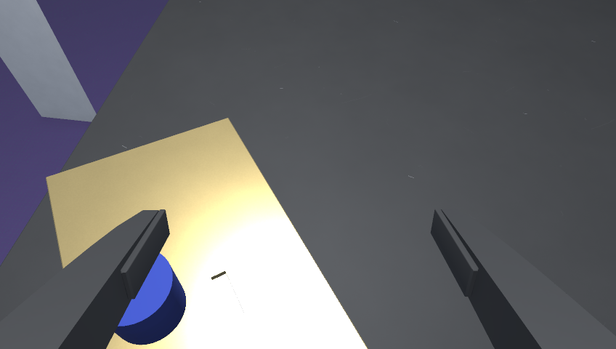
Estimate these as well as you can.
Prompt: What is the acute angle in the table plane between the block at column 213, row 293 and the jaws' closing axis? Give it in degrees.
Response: approx. 61 deg

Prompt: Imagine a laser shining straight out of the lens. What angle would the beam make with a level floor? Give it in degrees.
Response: approx. 52 deg

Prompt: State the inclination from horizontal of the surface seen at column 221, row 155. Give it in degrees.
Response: approx. 0 deg

